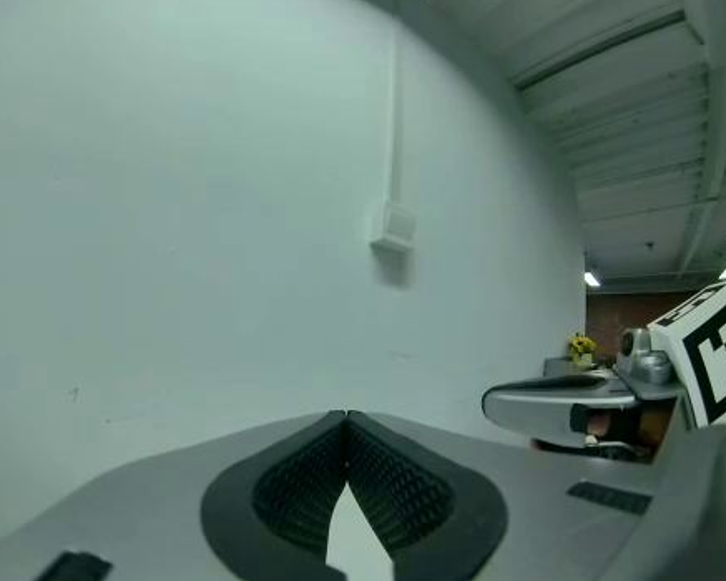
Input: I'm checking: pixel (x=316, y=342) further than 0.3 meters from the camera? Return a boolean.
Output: True
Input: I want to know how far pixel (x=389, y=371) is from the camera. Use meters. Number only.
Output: 0.522
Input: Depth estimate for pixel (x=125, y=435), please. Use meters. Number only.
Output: 0.259
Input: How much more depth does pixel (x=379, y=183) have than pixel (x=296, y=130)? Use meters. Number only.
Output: 0.099
